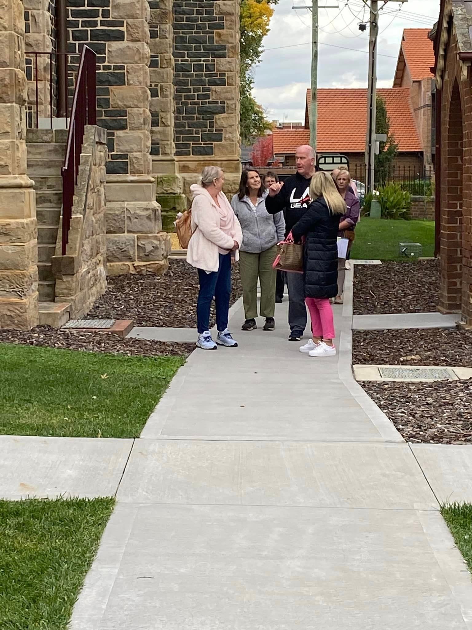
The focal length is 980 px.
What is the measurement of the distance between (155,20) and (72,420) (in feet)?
52.6

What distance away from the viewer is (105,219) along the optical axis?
49.9 feet

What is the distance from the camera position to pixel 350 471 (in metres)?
5.48

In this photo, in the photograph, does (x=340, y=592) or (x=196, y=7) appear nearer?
(x=340, y=592)

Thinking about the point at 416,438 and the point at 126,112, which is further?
the point at 126,112

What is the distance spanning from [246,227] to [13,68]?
2.94 meters

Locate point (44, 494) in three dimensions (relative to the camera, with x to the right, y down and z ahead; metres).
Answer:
(-0.99, 0.92, 5.03)

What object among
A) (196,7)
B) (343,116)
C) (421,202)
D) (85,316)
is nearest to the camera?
(85,316)

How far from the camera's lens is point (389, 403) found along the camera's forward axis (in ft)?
24.6

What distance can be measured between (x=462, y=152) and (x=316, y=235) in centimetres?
378

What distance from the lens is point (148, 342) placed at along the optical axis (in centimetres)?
1010

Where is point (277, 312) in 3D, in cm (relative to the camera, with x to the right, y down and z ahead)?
(52, -3, 1222)

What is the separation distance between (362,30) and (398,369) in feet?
111

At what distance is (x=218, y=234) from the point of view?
371 inches

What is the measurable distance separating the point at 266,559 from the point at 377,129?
52.4 metres

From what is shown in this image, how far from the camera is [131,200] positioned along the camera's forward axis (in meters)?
16.2

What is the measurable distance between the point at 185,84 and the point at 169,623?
23.1 m

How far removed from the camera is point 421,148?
56.6 m

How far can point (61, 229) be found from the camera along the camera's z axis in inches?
459

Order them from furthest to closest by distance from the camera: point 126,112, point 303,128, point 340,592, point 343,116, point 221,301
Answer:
point 303,128 > point 343,116 > point 126,112 > point 221,301 > point 340,592

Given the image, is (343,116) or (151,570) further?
(343,116)

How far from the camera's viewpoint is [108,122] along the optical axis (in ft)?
52.5

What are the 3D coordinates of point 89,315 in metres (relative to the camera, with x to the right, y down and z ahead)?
(-1.79, 0.01, 11.98)
